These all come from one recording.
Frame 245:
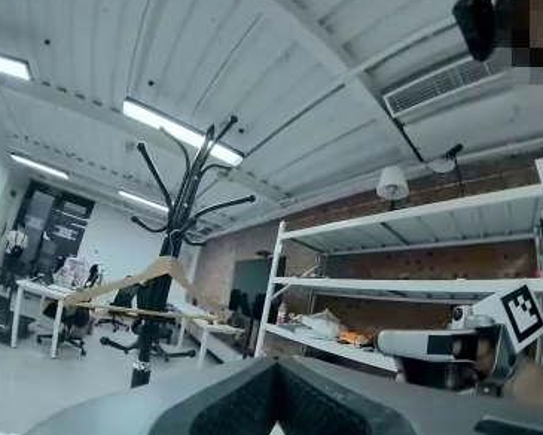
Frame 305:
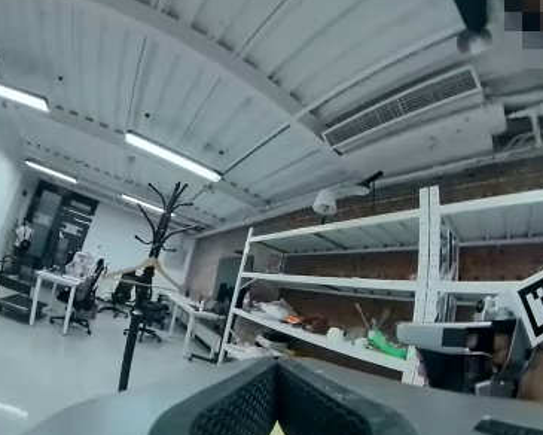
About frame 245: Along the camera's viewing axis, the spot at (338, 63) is 1.3 m out.
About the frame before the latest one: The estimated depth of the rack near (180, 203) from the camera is 0.6 m.
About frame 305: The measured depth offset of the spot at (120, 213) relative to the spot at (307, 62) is 3.9 m.
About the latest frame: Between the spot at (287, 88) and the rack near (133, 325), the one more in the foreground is the rack near (133, 325).
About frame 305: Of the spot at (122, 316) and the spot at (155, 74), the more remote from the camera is the spot at (122, 316).
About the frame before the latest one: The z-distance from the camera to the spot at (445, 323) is 1.2 m.
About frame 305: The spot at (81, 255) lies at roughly 3.2 m from the camera.
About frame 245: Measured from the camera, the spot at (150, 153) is 3.1 m away.
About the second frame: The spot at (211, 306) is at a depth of 3.5 m.
